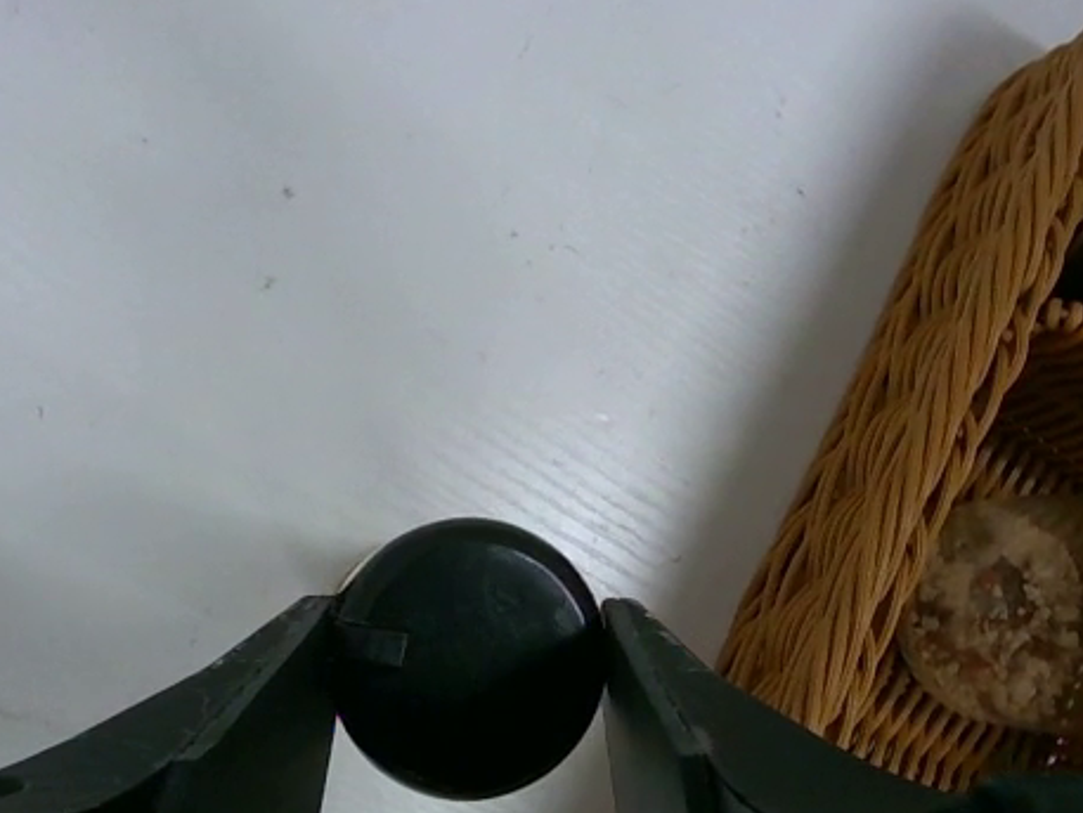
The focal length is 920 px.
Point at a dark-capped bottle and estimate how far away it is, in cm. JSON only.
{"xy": [469, 674], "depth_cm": 13.3}
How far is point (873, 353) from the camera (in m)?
0.26
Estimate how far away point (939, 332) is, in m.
0.23
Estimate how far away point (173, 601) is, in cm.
22.2
